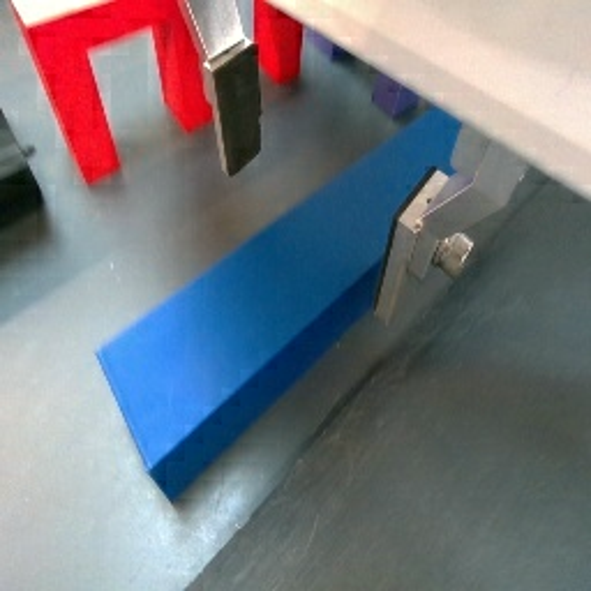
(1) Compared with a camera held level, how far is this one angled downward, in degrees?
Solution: 56°
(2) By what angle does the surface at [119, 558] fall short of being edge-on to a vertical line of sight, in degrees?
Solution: 90°
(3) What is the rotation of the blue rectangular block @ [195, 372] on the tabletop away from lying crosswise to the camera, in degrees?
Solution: 40°
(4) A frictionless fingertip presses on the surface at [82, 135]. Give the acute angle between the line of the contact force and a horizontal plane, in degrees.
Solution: 1°
